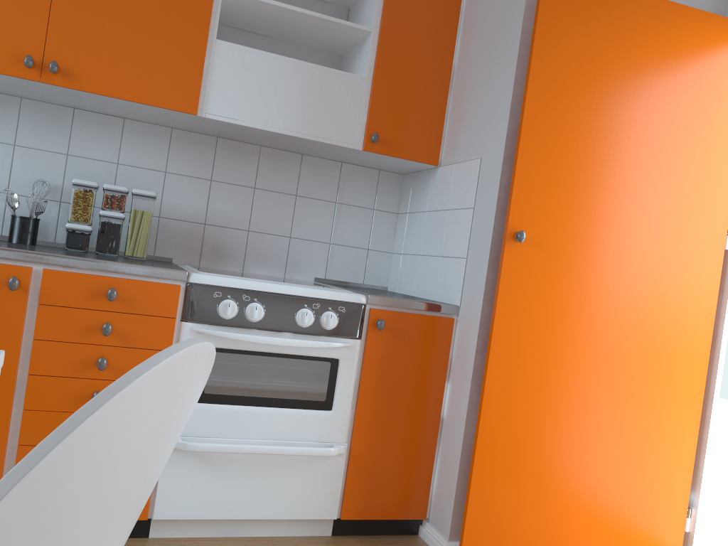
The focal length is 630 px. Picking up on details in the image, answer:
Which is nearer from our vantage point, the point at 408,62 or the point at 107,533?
the point at 107,533

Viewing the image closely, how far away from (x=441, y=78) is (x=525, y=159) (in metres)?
0.69

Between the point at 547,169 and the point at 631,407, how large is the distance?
2.93 feet

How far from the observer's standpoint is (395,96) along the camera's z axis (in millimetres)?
2527

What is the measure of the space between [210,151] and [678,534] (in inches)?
91.6

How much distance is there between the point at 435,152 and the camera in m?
2.60

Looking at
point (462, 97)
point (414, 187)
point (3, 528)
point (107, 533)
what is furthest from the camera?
point (414, 187)

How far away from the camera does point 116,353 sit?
1.92 meters

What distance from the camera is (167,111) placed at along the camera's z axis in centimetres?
229

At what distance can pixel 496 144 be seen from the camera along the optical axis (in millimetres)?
2231

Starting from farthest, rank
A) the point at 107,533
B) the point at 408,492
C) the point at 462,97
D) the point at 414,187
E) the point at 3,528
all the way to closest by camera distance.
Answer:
1. the point at 414,187
2. the point at 462,97
3. the point at 408,492
4. the point at 107,533
5. the point at 3,528

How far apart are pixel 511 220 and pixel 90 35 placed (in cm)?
155

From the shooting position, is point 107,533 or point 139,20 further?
point 139,20

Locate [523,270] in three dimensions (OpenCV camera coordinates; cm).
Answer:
(59, 2, 209)

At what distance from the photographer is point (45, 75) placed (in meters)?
2.10

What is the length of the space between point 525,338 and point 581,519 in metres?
0.67

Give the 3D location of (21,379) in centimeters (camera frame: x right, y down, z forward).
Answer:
(-95, 33, 185)

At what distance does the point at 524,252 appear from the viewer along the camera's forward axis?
2.09 m

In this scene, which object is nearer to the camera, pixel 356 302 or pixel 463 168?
pixel 356 302

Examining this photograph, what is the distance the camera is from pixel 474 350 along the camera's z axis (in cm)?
219

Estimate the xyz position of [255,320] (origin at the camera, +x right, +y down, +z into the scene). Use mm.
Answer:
(-291, 179, 2046)

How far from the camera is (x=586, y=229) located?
7.04 ft

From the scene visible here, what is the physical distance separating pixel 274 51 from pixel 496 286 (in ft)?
4.70
